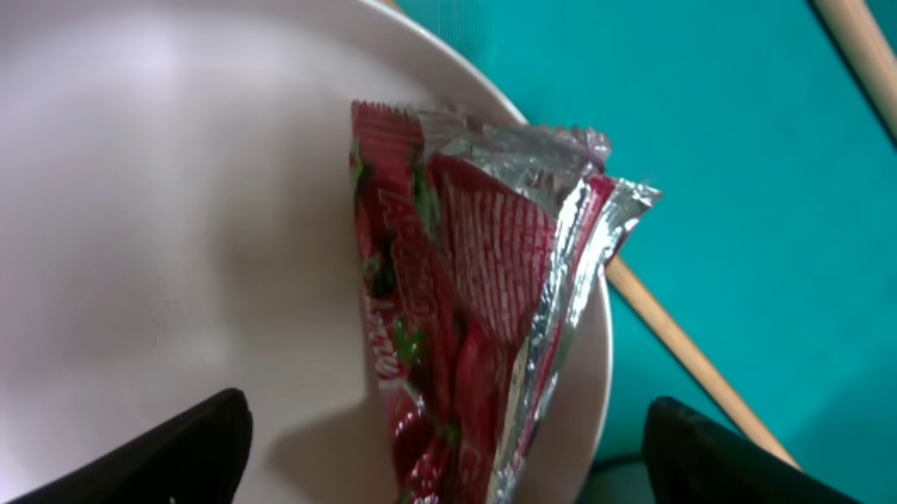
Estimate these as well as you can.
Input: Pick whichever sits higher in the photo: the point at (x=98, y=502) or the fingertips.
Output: In the photo, the fingertips appear higher than the point at (x=98, y=502).
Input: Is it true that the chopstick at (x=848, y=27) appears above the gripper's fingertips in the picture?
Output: Yes.
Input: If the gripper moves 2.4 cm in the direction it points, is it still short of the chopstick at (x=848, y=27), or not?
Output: Yes.
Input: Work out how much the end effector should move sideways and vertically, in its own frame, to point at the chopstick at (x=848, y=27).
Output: It's 10.3 cm right and 7.3 cm up in the gripper's frame.
